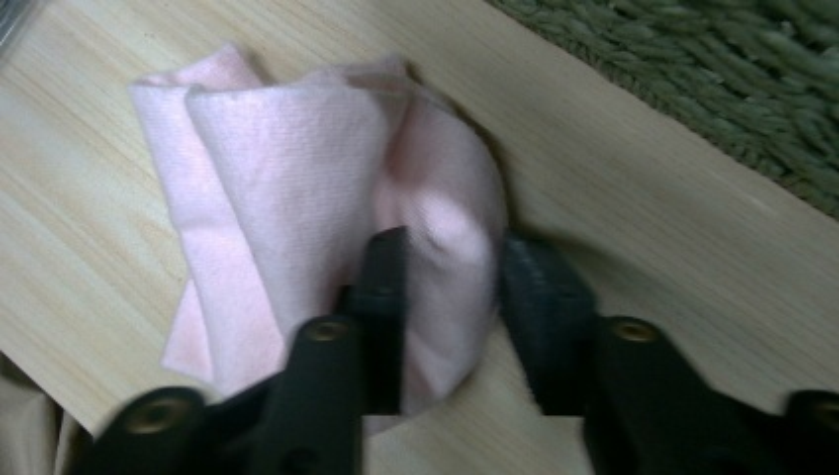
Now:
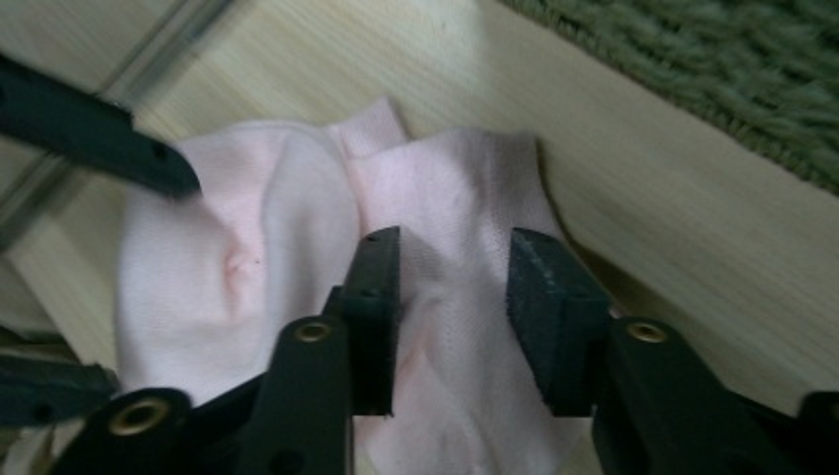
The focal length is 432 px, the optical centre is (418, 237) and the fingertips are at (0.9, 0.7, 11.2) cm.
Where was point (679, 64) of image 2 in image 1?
[541, 1]
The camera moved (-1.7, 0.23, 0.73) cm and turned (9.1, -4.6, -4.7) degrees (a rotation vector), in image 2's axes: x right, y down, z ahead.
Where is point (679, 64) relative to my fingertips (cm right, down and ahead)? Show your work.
In image 1: (541, 1)
Lens distortion: small
Corrected for the turn = (541, 1) rotated by (-9.1, 4.6, 4.7) degrees = (585, 90)
Disparity in x = 585 - 679 = -94 px
Pixels from centre = 585 - 418 = 167 px
Depth = (focal length * move right - pixels from centre * move ahead) / disparity = (432 * (-1.7) - 167 * 0.73) / (-94) = (-734.4 - 121.91) / (-94) = -856.31 / (-94) = 9.1 cm
Right of the camera = (x - centre x) * depth / focal length = (679 - 418) * 9.1 / 432 = 5.5 cm
Down from the camera = (y - centre y) * depth / focal length = (64 - 237) * 9.1 / 432 = -3.6 cm
From the fingertips = (right, down, depth) - fingertips = (5.5, -3.6, 9.1) - (0.9, 0.7, 11.2) = (4.6, -4.3, -2.1) cm
If I closed now, would that point be between the fingertips? no
